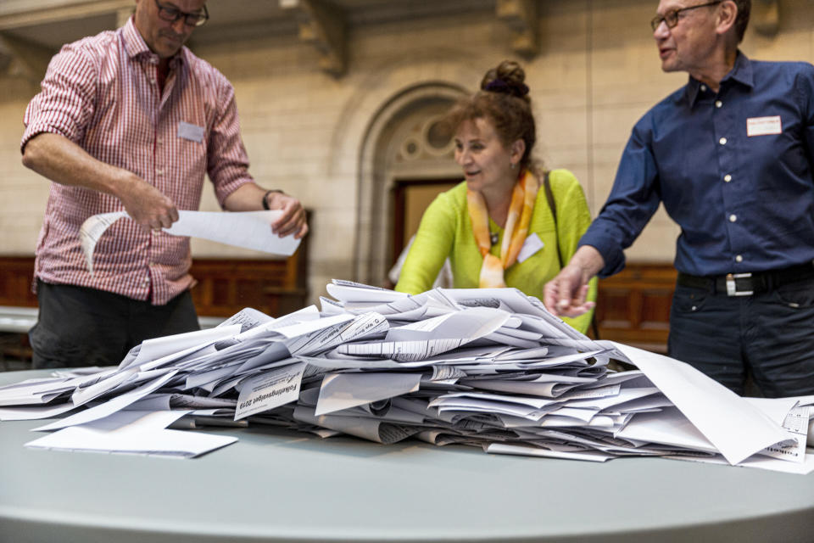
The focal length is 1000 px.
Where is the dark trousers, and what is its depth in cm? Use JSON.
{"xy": [100, 324], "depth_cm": 255.9}
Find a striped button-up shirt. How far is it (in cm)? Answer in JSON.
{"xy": [136, 143], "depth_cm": 260.9}
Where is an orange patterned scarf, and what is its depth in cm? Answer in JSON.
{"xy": [510, 232], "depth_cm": 305.6}
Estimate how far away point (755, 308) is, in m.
2.61
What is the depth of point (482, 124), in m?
3.22
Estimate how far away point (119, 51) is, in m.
2.62
